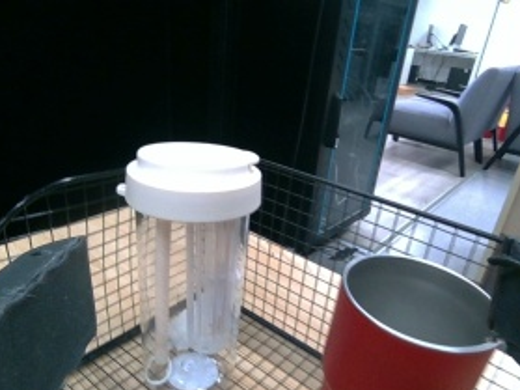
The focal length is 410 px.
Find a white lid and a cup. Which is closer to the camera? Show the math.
White lid: at (192, 181), depth ≈ 22.7 cm
Cup: at (412, 344), depth ≈ 18.3 cm
Compare the depths: 18.3 < 22.7
Closer: cup
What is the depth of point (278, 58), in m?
1.336
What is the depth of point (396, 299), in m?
0.264
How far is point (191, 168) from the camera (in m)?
0.229
